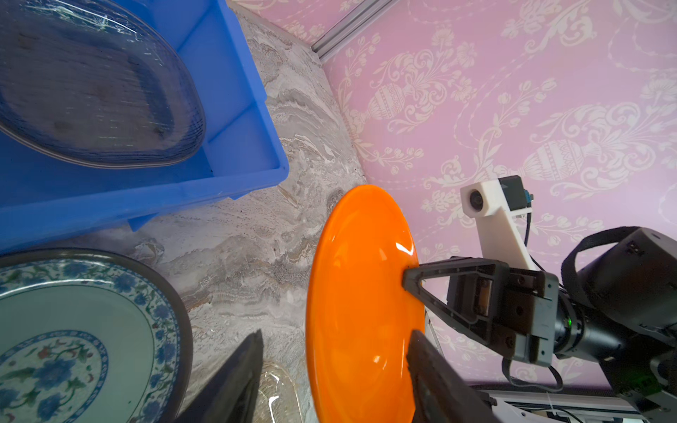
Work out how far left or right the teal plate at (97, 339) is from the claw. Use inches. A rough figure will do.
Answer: left: 6
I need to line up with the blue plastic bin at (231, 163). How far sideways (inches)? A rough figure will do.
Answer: left: 4
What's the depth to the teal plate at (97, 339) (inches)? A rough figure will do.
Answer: 6
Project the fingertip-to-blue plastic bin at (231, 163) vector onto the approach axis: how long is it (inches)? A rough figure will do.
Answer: 7
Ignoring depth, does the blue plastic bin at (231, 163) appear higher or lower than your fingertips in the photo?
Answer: higher
